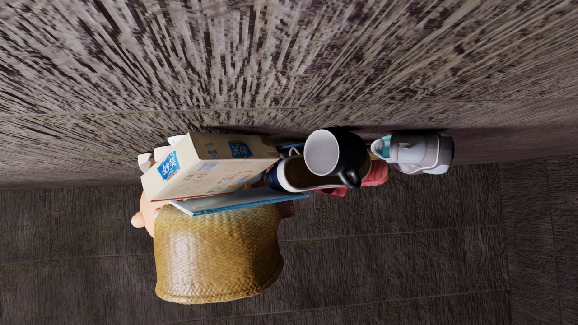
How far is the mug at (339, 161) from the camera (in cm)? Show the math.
Edges: (303, 156), (367, 156)
Actual size across the line of sight ~ 11.9 cm
Apparent size = 367 - 303 = 64 px
Focal length ~ 410 px
Distance = focal length * actual size / apparent size = 410 * 11.9 / 64 = 76.2 cm
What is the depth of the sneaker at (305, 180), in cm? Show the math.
Edges: (266, 174), (370, 170)
Actual size across the line of sight ~ 24.3 cm
Apparent size = sqrt((370 - 266)**2 + (174 - 170)**2) = 104 px
Distance = focal length * actual size / apparent size = 410 * 24.3 / 104 = 95.8 cm
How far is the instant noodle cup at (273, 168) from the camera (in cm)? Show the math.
Edges: (293, 146), (275, 189)
Actual size across the line of sight ~ 12.2 cm
Apparent size = sqrt((293 - 275)**2 + (189 - 146)**2) = 47 px
Distance = focal length * actual size / apparent size = 410 * 12.2 / 47 = 106.4 cm
